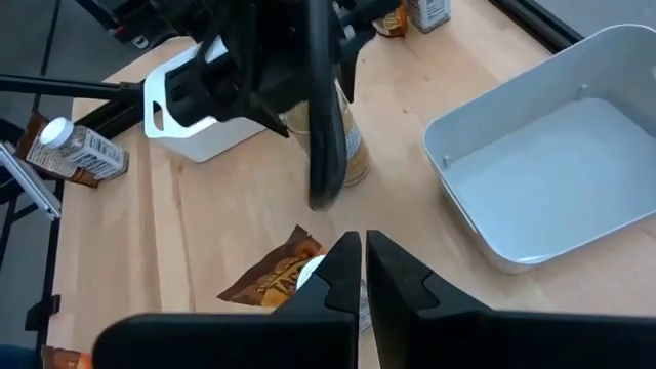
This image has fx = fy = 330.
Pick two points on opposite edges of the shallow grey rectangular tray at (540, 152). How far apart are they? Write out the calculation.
Actual size ≈ 15.0 cm
Edges: (530, 70), (610, 232)
Apparent size = √((610 − 530)² + (232 − 70)²) = 181 px
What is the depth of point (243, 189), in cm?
43.2
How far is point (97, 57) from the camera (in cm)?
248.3
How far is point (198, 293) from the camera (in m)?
0.388
